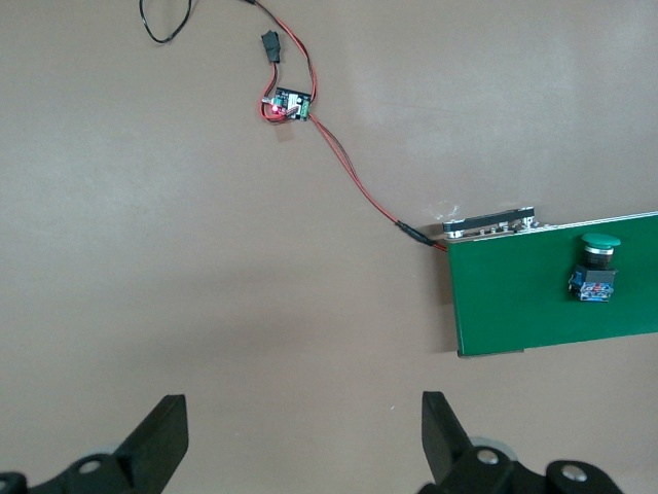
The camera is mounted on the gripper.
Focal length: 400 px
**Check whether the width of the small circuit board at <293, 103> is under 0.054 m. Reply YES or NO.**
YES

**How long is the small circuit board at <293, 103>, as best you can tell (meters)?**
It's about 0.053 m long.

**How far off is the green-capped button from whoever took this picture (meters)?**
Looks like 0.469 m.

